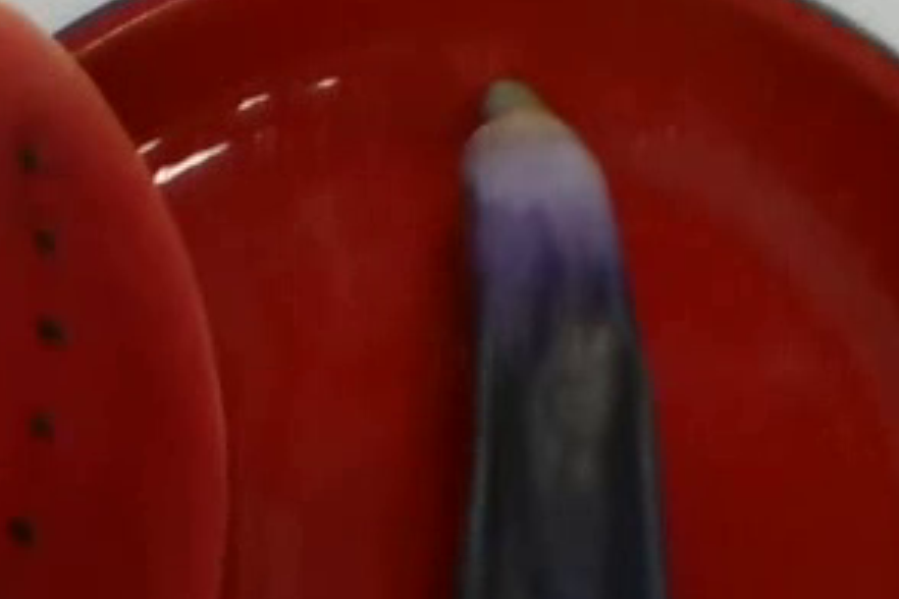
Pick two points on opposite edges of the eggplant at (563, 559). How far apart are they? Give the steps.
Actual size ≈ 3.3 cm
Opposite edges: (464, 556), (663, 564)
Apparent size = √((663 - 464)² + (564 - 556)²) = 199 px
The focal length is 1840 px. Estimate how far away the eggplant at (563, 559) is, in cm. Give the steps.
Distance = focal length · actual size / apparent size = 1840 · 3.3 / 199 = 30.5 cm
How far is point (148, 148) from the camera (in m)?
0.38
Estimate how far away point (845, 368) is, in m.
0.35
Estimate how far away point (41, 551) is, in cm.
29.6
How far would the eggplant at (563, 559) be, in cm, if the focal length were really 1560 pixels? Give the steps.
Distance = focal length · actual size / apparent size = 1560 · 3.3 / 199 = 25.9 cm
